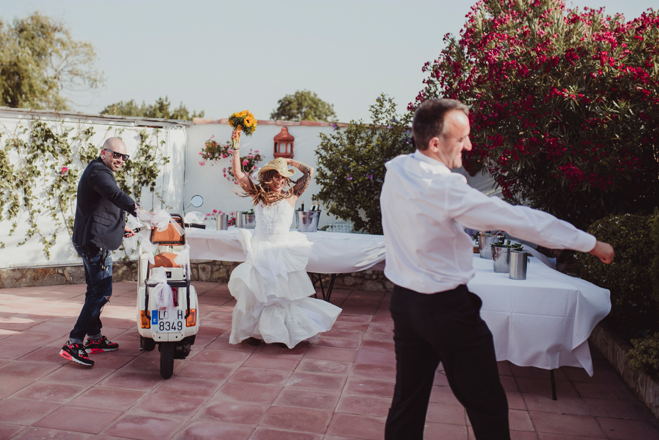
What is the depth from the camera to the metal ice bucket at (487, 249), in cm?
437.1
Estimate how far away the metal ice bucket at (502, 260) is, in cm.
362.3
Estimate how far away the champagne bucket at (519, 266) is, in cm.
335.0
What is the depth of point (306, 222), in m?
5.820
